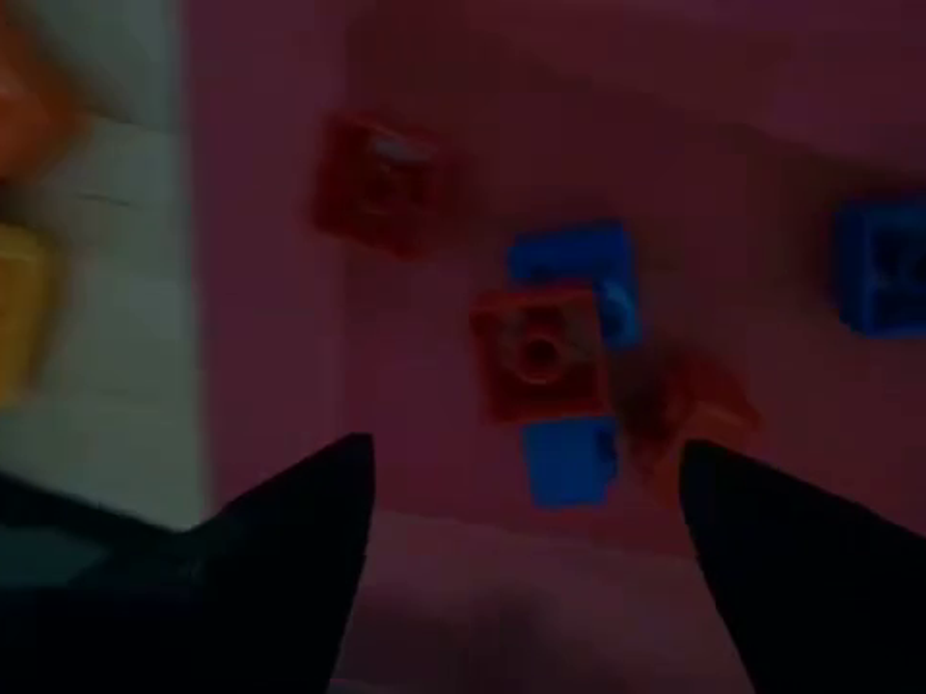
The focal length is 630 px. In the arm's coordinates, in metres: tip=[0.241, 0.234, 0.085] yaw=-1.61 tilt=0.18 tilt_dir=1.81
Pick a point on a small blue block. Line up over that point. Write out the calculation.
Small blue block: pixel (921, 247)
Where the gripper would land: (552, 343)
Gap right in the image ≈ 0.089 m
Gap up in the image ≈ 0.023 m
Image right, in the arm's axes = (cos(yaw), sin(yaw)) = (cos(-1.61), sin(-1.61)) = (-0.039, -0.999)
Image up, in the arm's axes = (-sin(yaw), cos(yaw)) = (0.999, -0.039)
Move = gap right × image right + gap up × image up = 0.089 × (-0.039, -0.999) + 0.023 × (0.999, -0.039) = (0.020, -0.090) m
New position = tip + move = (0.241, 0.234) + (0.020, -0.090) = (0.261, 0.144) m
Distance to move = √(0.020² + (-0.090)²) = 0.092 m
Lined up before the move (within 0.02 m)? 0.092 ≥ 0.02, so no
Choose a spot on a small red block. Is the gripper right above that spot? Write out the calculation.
Small red block: pixel (535, 324)
Where the gripper would land: (552, 343)
Gap right in the image ≈ -0.004 m
Gap up in the image ≈ 0.004 m
Image right, in the arm's axes = (cos(yaw), sin(yaw)) = (cos(-1.61), sin(-1.61)) = (-0.039, -0.999)
Image up, in the arm's axes = (-sin(yaw), cos(yaw)) = (0.999, -0.039)
Move = gap right × image right + gap up × image up = -0.004 × (-0.039, -0.999) + 0.004 × (0.999, -0.039) = (0.004, 0.004) m
New position = tip + move = (0.241, 0.234) + (0.004, 0.004) = (0.245, 0.238) m
Distance to move = √(0.004² + 0.004²) = 0.006 m
Lined up (within 0.02 m)? 0.006 < 0.02, so yes
